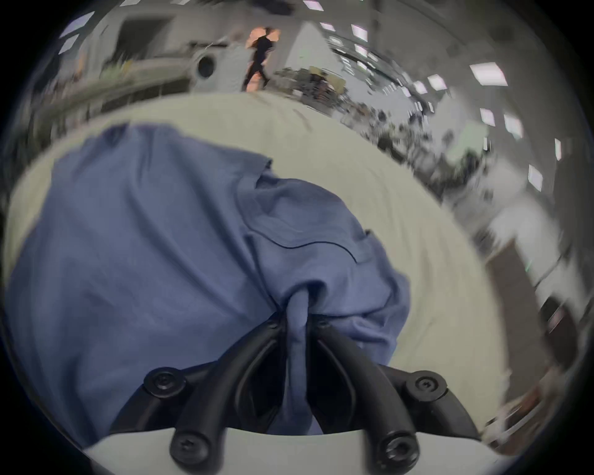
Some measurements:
Range to pixel [422, 258], in millimetres? Roughly is fine. Just the number.
267
What's the range from the camera to pixel [326, 97], in millimetres? Roughly is fine. Just the number.
4976
Find the depth of pixel [163, 121]. [millimetres] Roughly is fine. Just the number.
214
Pixel [435, 157]: how much farther than pixel [287, 134], in millimetres? Roughly is fine. Just the number.
2378
Depth reading at pixel [166, 114], in millimetres? Roughly is fine. Just the number.
235
Give me the depth of pixel [342, 162]. [millimetres] Roughly is fine. Just the number.
357
What's the straight distance from pixel [163, 121] over to pixel [422, 258], in millimetres? Roughly is fine. Just the number.
544
